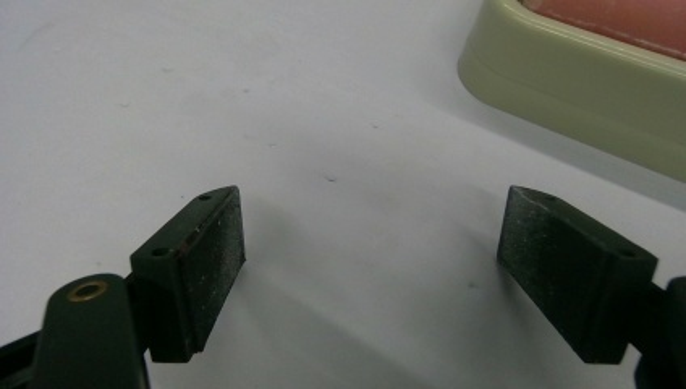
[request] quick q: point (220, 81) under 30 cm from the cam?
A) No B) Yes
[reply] B
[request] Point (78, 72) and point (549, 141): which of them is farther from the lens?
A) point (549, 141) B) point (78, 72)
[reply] B
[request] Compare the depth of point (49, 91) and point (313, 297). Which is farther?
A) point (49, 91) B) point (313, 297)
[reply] A
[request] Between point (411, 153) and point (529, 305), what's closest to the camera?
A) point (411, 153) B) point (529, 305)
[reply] B
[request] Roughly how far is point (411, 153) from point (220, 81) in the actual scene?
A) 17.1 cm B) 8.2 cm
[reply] B
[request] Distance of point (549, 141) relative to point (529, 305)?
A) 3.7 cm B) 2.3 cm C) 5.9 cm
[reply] C
